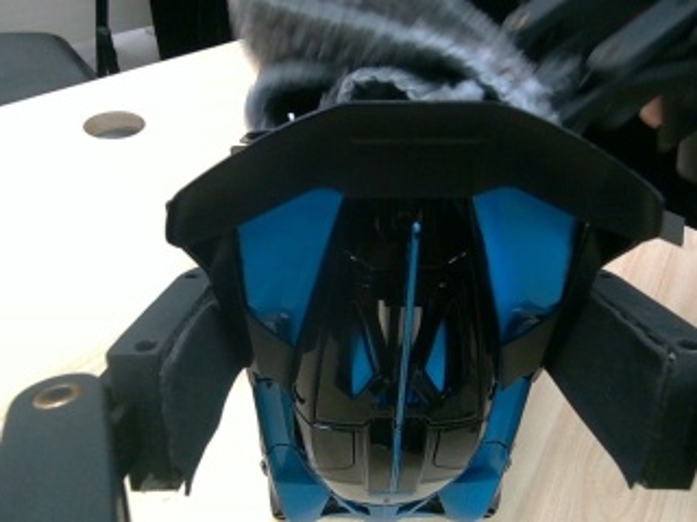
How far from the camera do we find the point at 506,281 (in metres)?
0.079

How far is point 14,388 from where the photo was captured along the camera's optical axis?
0.229 metres

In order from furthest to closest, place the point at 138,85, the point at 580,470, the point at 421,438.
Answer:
1. the point at 138,85
2. the point at 580,470
3. the point at 421,438

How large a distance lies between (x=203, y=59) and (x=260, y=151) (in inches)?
20.76

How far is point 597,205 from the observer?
6.9cm

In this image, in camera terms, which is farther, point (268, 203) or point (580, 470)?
point (580, 470)

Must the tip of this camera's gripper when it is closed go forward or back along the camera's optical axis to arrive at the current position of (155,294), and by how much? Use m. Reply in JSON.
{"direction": "forward", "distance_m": 0.168}

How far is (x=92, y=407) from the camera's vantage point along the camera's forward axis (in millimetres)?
62

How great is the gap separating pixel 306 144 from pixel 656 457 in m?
0.064

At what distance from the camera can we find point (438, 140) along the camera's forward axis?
0.201 feet

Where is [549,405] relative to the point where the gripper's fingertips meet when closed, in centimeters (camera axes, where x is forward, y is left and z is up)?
(14.9, -10.3, -7.3)

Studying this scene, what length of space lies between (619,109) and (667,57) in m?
0.015

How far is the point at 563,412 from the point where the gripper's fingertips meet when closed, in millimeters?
198

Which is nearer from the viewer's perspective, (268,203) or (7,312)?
(268,203)

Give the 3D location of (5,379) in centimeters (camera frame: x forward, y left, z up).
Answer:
(23.1, 16.9, -5.9)

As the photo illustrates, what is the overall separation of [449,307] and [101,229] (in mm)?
299

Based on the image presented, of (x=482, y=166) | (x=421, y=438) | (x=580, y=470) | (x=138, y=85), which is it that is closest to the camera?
(x=482, y=166)

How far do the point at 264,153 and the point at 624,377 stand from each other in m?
0.062

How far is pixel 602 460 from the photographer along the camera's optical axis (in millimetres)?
243

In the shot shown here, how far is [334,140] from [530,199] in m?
0.032

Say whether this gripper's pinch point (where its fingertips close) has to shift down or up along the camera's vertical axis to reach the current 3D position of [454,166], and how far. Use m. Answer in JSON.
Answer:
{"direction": "up", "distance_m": 0.020}

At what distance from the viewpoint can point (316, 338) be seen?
0.082 metres

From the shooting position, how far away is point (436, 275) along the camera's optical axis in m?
0.077

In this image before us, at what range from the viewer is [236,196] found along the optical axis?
6.8cm

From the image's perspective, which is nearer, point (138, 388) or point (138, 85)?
point (138, 388)

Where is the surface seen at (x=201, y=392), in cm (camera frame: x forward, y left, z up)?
(7.9, 2.5, -2.2)

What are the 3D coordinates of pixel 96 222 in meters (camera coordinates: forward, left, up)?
(0.318, 0.170, 0.026)
